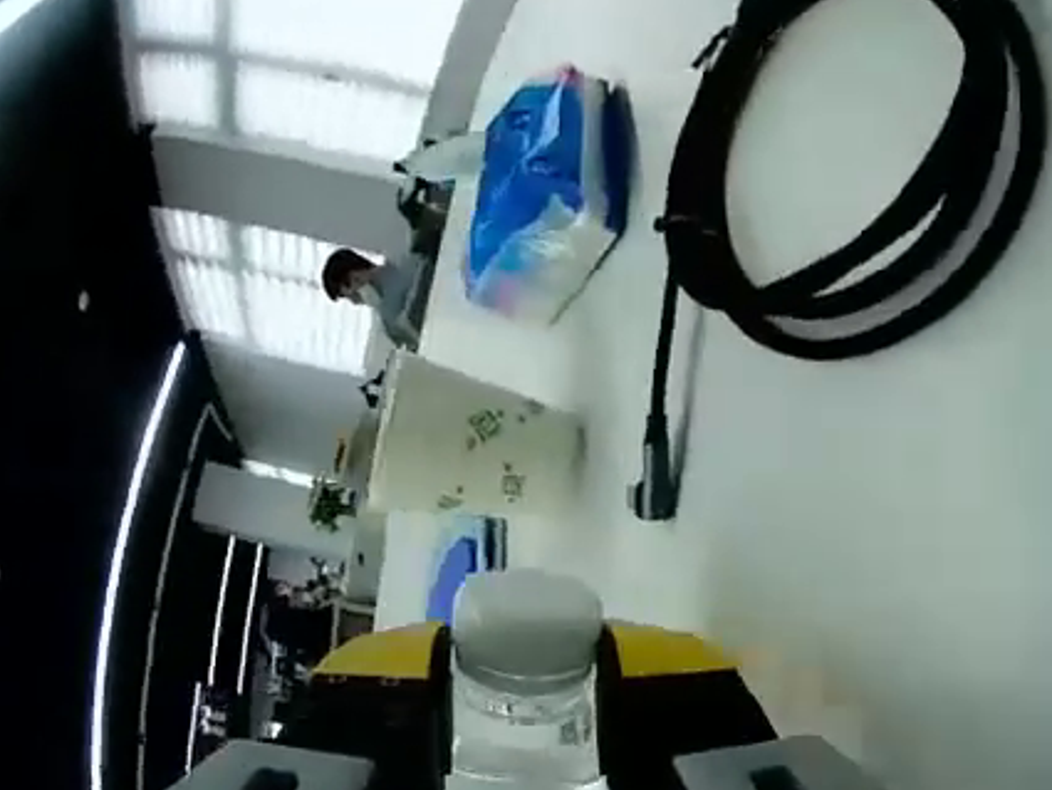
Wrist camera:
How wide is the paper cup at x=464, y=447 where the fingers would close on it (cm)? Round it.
5 cm
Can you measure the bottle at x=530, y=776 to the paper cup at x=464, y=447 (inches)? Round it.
5 in
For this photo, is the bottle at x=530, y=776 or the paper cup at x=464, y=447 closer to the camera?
the bottle
